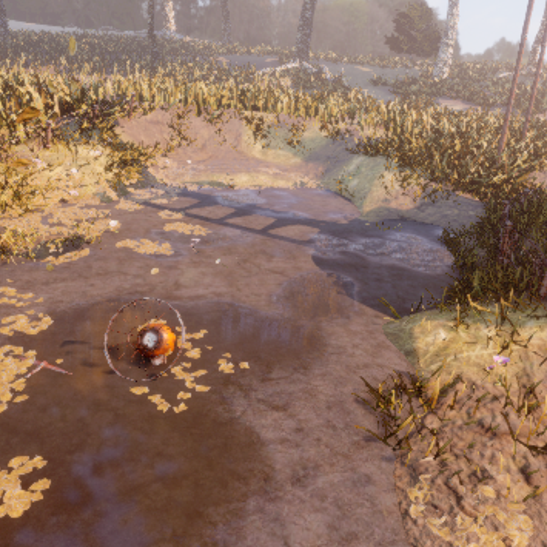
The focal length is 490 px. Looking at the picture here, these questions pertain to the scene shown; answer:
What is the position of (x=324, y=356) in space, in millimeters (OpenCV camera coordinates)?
(744, 1127, 7028)

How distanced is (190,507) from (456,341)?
13.9 ft

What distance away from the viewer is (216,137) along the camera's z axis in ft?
64.1

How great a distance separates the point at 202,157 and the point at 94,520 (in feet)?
50.4

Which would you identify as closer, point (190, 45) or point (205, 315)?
point (205, 315)

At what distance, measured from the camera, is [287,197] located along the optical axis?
14999 millimetres

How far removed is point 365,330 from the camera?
777 cm

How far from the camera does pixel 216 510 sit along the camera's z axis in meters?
4.67

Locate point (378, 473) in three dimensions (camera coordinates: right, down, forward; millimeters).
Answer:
(1080, 1982, 5125)

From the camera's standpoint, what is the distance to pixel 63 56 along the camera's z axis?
4053cm

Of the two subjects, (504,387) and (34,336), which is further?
(34,336)

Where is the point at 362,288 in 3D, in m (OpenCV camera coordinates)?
(1.71, 0.25, 9.20)

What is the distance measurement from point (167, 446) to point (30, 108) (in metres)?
5.09

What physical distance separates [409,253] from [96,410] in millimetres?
7635

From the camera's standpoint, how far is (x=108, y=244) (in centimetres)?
1042

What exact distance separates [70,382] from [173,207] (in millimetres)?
7601

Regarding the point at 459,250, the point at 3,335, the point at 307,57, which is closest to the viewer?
the point at 3,335

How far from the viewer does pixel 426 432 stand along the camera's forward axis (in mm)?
5666

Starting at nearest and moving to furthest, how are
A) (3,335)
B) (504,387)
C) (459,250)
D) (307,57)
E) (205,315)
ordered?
(504,387) < (3,335) < (205,315) < (459,250) < (307,57)

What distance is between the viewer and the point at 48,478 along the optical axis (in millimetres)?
4944

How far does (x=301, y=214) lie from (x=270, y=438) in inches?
340

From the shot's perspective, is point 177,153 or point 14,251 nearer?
point 14,251

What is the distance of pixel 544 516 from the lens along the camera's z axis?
176 inches
